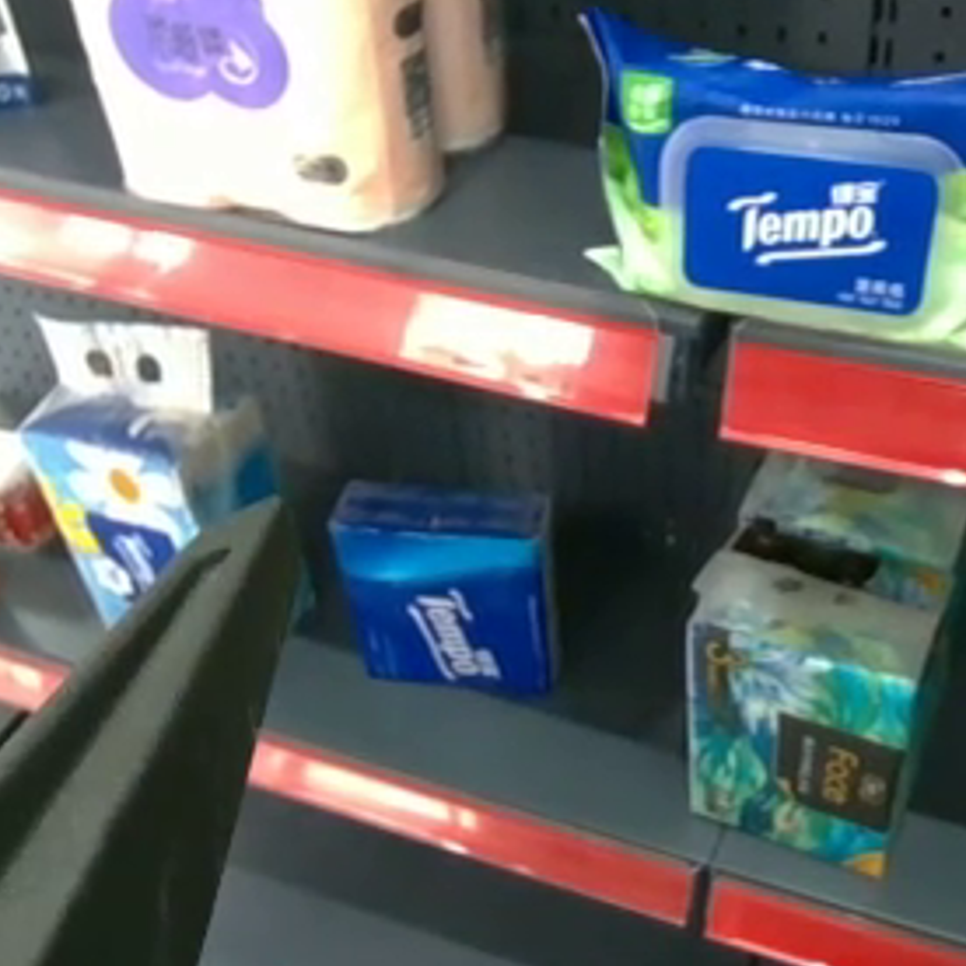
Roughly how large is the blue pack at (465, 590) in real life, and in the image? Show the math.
True span ≈ 14.8 cm
Edge pixels: (343, 580), (552, 598)
Span in pixels = sqrt((552 - 343)^2 + (598 - 580)^2) = 210 px
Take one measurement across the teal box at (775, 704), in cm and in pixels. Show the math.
True span ≈ 13.3 cm
Edge pixels: (690, 679), (915, 747)
Span in pixels = sqrt((915 - 690)^2 + (747 - 679)^2) = 235 px
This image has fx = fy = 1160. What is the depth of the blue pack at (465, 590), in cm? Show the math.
Distance from the camera = focal length * true span / span in pixels = 1160 * 14.8 / 210 = 81.8 cm
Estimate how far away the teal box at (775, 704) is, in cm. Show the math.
Distance from the camera = focal length * true span / span in pixels = 1160 * 13.3 / 235 = 65.7 cm
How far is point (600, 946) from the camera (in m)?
1.127
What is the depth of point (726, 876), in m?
0.741
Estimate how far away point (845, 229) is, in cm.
43.1
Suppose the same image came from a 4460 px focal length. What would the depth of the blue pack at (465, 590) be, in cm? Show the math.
Distance from the camera = focal length * true span / span in pixels = 4460 * 14.8 / 210 = 314.3 cm
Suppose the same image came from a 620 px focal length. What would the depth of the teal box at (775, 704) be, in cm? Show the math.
Distance from the camera = focal length * true span / span in pixels = 620 * 13.3 / 235 = 35.1 cm
